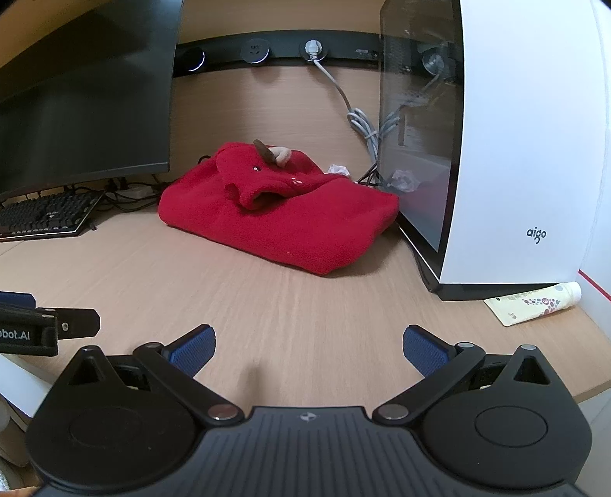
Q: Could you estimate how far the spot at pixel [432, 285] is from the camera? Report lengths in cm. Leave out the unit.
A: 28.7
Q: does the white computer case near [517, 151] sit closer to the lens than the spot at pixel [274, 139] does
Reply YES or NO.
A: YES
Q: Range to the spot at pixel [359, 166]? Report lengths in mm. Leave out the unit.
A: 600
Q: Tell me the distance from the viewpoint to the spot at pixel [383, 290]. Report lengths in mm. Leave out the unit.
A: 296
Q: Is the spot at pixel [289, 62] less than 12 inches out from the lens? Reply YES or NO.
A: NO
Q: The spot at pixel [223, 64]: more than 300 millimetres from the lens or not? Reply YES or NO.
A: YES
